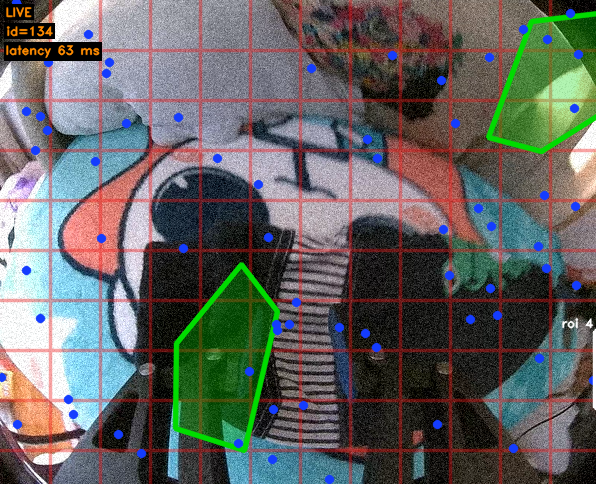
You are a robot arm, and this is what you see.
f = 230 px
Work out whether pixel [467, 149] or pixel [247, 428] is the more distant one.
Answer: pixel [467, 149]
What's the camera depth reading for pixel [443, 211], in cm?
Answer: 21.8 centimetres
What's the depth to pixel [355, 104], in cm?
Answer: 22.7 centimetres
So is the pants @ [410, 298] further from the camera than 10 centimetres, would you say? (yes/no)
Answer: yes
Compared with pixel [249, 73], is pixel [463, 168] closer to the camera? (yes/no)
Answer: no
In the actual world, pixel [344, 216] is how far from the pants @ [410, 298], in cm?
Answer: 8.5 centimetres
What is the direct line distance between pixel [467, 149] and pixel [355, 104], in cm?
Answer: 21.0 centimetres
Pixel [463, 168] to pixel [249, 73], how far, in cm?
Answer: 32.3 centimetres
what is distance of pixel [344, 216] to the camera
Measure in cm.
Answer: 18.8 centimetres
